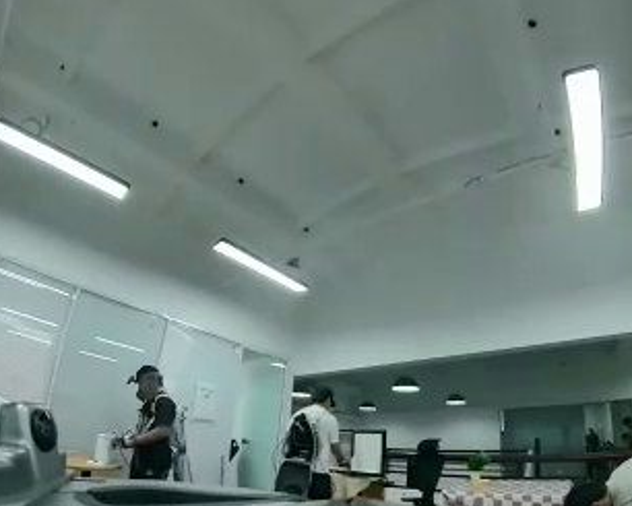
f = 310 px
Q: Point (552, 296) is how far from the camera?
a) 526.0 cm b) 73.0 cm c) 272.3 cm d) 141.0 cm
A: c
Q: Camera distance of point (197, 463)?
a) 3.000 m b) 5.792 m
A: a
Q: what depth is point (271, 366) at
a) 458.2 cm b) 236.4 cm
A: a
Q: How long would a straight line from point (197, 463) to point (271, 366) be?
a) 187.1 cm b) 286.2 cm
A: a
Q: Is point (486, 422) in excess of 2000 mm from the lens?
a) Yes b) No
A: a
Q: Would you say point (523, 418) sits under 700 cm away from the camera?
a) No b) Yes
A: b
